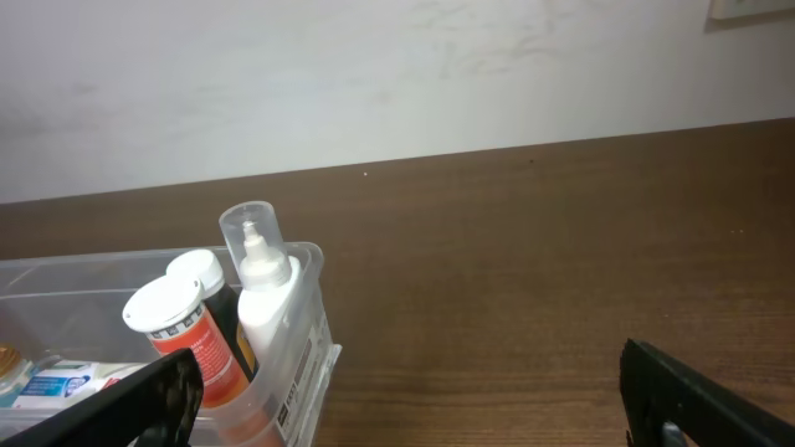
1. In 3D, how far are the fingertips from the container at (62, 292)?
approx. 34.9 cm
2. Is the white bottle at (268, 271) positioned to the left or right of the gripper in this frame?
left
3. Forward distance along the gripper's axis, fingertips to the white bottle at (268, 271)?
approx. 11.8 cm
